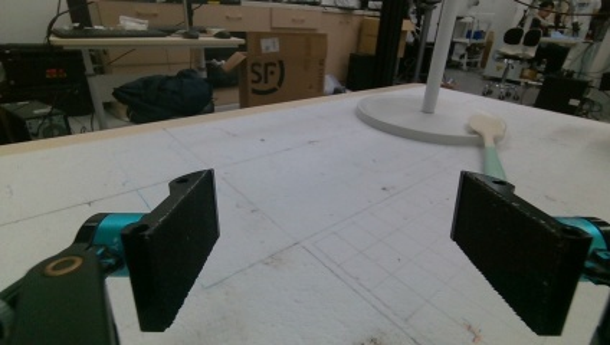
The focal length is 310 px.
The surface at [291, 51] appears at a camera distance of 1873 millimetres.
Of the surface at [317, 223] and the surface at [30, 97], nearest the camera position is the surface at [317, 223].
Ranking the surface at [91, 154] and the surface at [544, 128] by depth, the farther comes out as the surface at [544, 128].
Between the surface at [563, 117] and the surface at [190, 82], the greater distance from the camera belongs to the surface at [190, 82].
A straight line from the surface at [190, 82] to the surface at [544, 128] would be 1024 millimetres long.
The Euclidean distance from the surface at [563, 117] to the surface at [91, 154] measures 699 millimetres.
